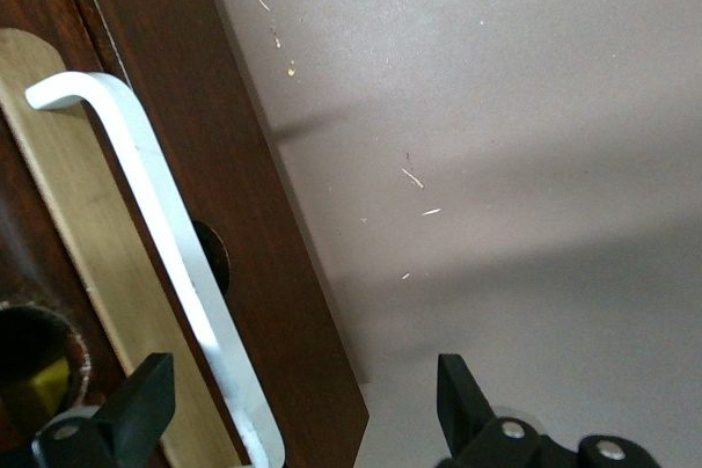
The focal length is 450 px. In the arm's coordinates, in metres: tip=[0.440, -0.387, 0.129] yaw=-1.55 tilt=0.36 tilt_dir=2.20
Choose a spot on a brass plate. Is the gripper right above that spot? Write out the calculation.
Brass plate: at (72, 213)
Spot straight below the gripper: (381, 232)
Offset right in the picture ≈ -0.073 m
Offset up in the picture ≈ 0.061 m
Picture right, in the arm's axes = (cos(yaw), sin(yaw)) = (cos(-1.55), sin(-1.55)) = (0.021, -1.000)
Picture up, in the arm's axes = (-sin(yaw), cos(yaw)) = (1.000, 0.021)
Move = offset right × picture right + offset up × picture up = -0.073 × (0.021, -1.000) + 0.061 × (1.000, 0.021) = (0.059, 0.074) m
Goal = tip + move = (0.440, -0.387) + (0.059, 0.074) = (0.499, -0.313) m
Distance to move = √(0.059² + 0.074²) = 0.095 m
Lined up (within 0.02 m)? 0.095 ≥ 0.02, so no
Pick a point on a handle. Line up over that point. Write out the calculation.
Handle: at (159, 202)
Spot straight below the gripper: (381, 232)
Offset right in the picture ≈ -0.043 m
Offset up in the picture ≈ 0.065 m
Picture right, in the arm's axes = (cos(yaw), sin(yaw)) = (cos(-1.55), sin(-1.55)) = (0.021, -1.000)
Picture up, in the arm's axes = (-sin(yaw), cos(yaw)) = (1.000, 0.021)
Move = offset right × picture right + offset up × picture up = -0.043 × (0.021, -1.000) + 0.065 × (1.000, 0.021) = (0.064, 0.044) m
Goal = tip + move = (0.440, -0.387) + (0.064, 0.044) = (0.504, -0.343) m
Distance to move = √(0.064² + 0.044²) = 0.078 m
Lined up before moving (within 0.02 m)? 0.078 ≥ 0.02, so no
